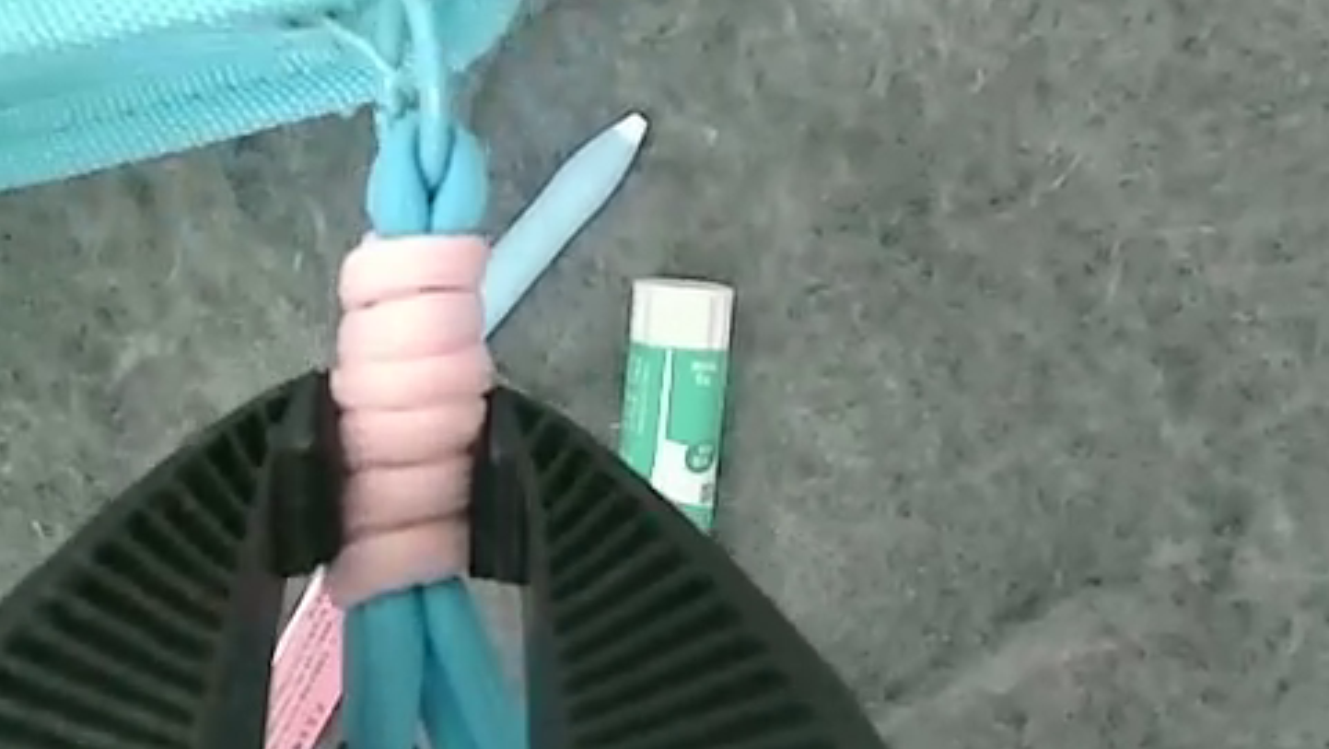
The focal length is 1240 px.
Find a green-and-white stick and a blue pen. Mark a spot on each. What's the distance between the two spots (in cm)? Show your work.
Green-and-white stick: pixel (678, 393), depth ≈ 24.2 cm
Blue pen: pixel (562, 228), depth ≈ 25.1 cm
Difference across the image ≈ 3.9 cm
Depth difference = 25.1 − 24.2 = 0.9 cm
Total distance = √(difference across the image² + depth difference²) = √(3.9² + 0.9²) = 4.0 cm
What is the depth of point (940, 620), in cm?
26.2
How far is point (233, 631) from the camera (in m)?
0.097
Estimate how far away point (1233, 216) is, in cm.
26.2
